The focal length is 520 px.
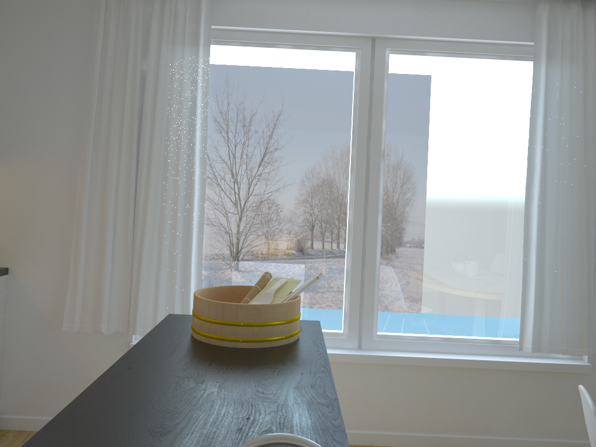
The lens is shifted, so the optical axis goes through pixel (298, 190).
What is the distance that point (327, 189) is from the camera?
3.19 meters

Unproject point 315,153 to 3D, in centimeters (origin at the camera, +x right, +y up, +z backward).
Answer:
(11, 23, -320)

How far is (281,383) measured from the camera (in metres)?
1.32

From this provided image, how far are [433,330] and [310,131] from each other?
1443 millimetres

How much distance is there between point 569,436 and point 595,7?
8.49 feet

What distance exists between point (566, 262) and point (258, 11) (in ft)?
7.71

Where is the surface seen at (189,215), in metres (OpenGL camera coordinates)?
(-0.63, -0.14, -3.01)

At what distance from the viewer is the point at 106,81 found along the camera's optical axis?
3043 millimetres

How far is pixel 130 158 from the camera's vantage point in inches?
119

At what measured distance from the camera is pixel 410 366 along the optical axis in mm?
3080

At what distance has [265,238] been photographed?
318 cm

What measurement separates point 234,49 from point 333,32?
2.04 feet

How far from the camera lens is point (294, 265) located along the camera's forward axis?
318cm

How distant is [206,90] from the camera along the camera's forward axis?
309cm

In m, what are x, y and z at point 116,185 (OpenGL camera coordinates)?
(-1.07, 0.03, -3.02)

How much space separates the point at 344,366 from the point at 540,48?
88.3 inches

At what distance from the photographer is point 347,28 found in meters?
3.13

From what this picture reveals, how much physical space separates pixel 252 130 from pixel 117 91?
82 cm

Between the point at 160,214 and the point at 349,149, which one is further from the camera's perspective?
the point at 349,149
